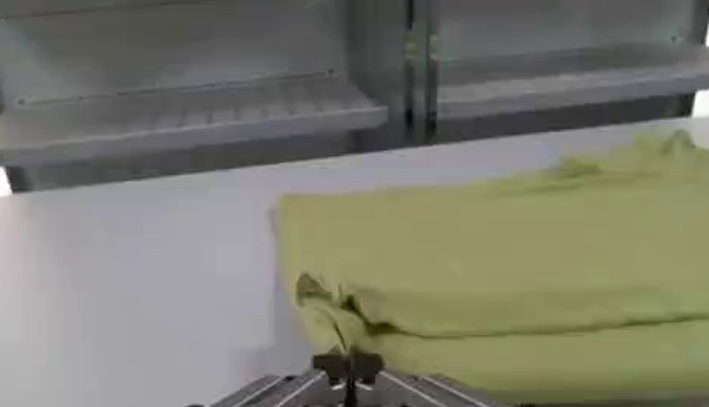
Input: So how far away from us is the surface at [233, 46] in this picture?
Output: about 131 centimeters
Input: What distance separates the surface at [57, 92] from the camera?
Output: about 125 centimeters
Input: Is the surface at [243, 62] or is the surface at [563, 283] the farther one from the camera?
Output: the surface at [243, 62]
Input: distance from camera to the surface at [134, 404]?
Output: about 24 centimeters
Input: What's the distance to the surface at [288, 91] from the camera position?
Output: about 124 centimeters
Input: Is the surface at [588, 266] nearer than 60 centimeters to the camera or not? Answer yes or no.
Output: yes
